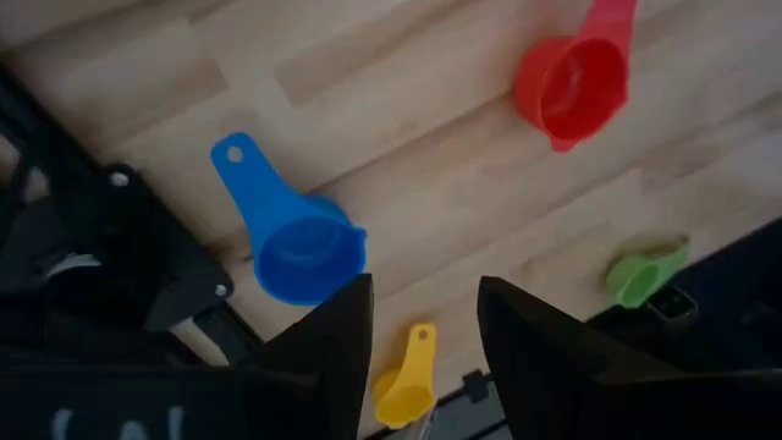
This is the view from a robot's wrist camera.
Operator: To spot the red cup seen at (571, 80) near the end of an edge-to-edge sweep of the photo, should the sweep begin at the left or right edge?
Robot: left
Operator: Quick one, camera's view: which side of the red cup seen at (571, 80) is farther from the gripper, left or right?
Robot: right
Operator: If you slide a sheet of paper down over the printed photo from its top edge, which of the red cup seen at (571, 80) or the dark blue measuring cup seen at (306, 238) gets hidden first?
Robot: the red cup
